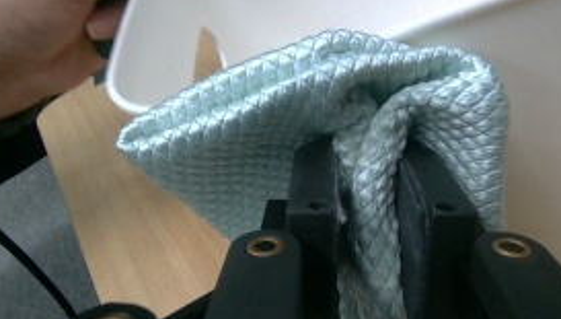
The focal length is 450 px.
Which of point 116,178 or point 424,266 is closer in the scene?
point 424,266

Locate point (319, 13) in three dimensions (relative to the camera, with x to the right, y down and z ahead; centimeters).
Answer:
(2.3, -8.5, 25.8)

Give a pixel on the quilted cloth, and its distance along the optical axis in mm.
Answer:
(335,118), 95 mm

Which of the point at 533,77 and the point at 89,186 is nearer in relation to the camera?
the point at 533,77

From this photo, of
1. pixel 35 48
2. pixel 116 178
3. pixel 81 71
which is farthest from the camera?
pixel 116 178

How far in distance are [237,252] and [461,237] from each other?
0.121 feet

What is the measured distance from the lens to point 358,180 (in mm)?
90

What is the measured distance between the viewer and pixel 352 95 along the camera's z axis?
93 millimetres

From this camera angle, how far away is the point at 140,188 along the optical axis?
1.091 ft

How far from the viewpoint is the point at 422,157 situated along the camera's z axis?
90 millimetres

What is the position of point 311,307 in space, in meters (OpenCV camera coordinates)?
(0.006, 0.026, 0.078)

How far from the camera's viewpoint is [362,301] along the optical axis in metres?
0.09

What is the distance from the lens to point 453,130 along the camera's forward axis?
91mm

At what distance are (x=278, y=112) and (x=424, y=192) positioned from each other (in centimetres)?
3.2

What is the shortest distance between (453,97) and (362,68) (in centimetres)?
2.0

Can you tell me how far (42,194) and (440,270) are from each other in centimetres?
164.0

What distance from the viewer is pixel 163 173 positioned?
0.311 ft

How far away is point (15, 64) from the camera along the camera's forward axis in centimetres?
24.0
